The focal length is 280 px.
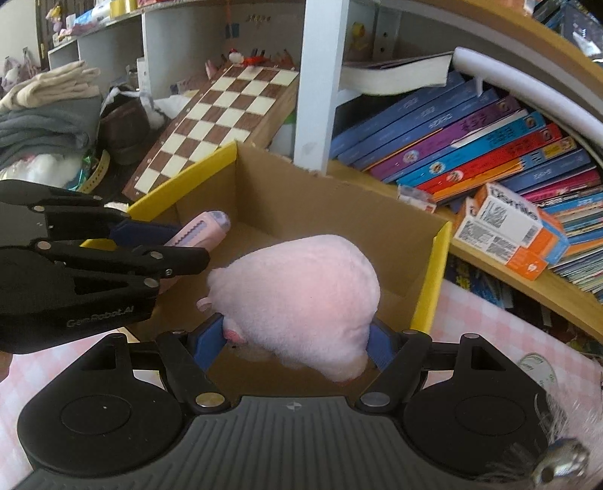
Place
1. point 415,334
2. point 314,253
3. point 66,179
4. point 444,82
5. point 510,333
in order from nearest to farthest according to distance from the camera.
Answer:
point 415,334 → point 314,253 → point 444,82 → point 510,333 → point 66,179

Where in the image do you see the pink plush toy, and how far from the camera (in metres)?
(302, 294), 0.116 metres

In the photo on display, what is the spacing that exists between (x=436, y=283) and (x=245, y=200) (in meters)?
0.236

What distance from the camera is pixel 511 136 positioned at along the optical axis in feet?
0.797

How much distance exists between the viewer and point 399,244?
0.840 ft

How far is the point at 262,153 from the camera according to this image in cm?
27.4

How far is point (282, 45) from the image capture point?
501 mm

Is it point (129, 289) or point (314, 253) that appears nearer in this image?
point (129, 289)

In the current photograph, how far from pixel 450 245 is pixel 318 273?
0.272 m

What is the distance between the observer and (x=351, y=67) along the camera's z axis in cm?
26.7

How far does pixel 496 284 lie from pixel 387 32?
19.55 inches

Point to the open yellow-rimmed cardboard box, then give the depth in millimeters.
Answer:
(324, 196), 269 millimeters

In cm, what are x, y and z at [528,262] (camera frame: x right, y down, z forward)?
(30.7, 1.6, 26.7)

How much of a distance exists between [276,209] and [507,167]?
28.9 cm

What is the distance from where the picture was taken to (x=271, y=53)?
52.2 cm

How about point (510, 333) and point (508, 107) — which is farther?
point (510, 333)

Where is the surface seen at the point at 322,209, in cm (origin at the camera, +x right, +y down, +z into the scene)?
(3.1, -4.1, 28.0)

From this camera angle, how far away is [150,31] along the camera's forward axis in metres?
0.377

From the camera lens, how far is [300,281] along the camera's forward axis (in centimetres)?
11.9
